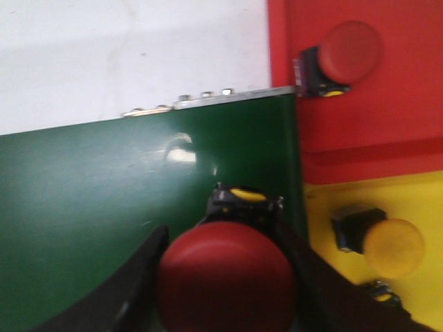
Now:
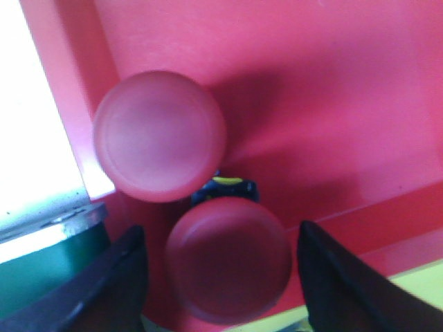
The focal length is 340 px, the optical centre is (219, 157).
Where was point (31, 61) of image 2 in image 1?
[228, 15]
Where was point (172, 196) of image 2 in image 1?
[339, 80]
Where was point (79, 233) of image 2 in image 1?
[286, 93]
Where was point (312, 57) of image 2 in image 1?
[393, 44]
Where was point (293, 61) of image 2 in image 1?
[382, 44]
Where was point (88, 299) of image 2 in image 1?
on the gripper
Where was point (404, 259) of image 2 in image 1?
[432, 163]
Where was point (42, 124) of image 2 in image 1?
[226, 54]
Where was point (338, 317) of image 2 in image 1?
on the gripper
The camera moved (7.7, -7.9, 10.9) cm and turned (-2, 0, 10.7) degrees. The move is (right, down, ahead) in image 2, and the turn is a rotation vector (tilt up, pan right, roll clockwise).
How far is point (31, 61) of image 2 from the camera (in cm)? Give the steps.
Same point in image 1: (228, 15)
Lens distortion: small
Corrected for the turn = (228, 15) rotated by (2, 0, -10.7) degrees = (200, 2)
Shift in x = 200 - 31 = 169 px
Pixels from centre = 200 - 219 = -19 px
Depth = (focal length · move right - pixels from centre · move ahead) / shift = (340 · 7.7 - (-19) · 10.9) / 169 = (2618 - (-207.1)) / 169 = 2825.1 / 169 = 16.7 cm
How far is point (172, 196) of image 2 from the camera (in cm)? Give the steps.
Same point in image 1: (339, 80)
Lens distortion: small
Corrected for the turn = (339, 80) rotated by (2, 0, -10.7) degrees = (323, 46)
Shift in x = 323 - 172 = 151 px
Pixels from centre = 323 - 219 = 104 px
Depth = (focal length · move right - pixels from centre · move ahead) / shift = (340 · 7.7 - 104 · 10.9) / 151 = (2618 - 1133.6) / 151 = 1484.4 / 151 = 9.8 cm
